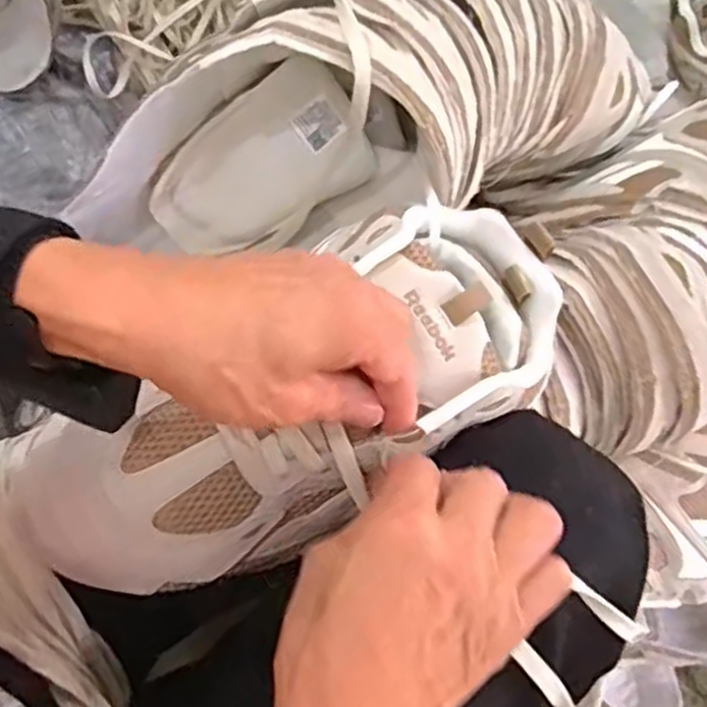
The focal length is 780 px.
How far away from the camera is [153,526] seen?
1.075 feet

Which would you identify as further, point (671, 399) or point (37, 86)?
point (37, 86)

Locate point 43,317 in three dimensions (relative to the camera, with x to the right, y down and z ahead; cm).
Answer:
(-9.8, -1.1, 24.5)

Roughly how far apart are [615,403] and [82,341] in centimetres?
34.3

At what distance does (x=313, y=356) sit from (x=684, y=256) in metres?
0.302

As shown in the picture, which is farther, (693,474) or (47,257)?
(693,474)

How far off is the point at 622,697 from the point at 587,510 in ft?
1.320

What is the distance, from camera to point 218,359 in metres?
0.251

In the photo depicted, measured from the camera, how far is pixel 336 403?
0.977 feet

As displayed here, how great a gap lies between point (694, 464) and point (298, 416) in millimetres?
388

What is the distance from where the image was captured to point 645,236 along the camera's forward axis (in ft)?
1.584

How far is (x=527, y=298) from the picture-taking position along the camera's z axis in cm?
37.5

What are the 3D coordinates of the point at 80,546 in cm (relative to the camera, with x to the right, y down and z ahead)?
(-12.0, 8.5, 34.6)

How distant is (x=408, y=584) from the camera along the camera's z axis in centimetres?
25.7

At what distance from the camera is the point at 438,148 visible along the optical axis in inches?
15.57

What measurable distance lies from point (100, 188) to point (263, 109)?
0.340 feet

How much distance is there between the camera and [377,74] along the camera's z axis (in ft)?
1.210

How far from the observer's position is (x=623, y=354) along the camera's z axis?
46.7 centimetres

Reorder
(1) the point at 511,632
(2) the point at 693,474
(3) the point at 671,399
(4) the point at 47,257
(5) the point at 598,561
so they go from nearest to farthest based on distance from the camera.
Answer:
(4) the point at 47,257 → (1) the point at 511,632 → (5) the point at 598,561 → (3) the point at 671,399 → (2) the point at 693,474

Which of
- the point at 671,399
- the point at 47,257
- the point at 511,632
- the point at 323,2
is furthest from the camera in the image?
the point at 671,399

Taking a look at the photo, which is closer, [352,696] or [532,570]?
[352,696]

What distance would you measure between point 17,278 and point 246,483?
13.9 cm

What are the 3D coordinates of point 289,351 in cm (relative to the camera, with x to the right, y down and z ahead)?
(-2.1, -0.1, 25.8)
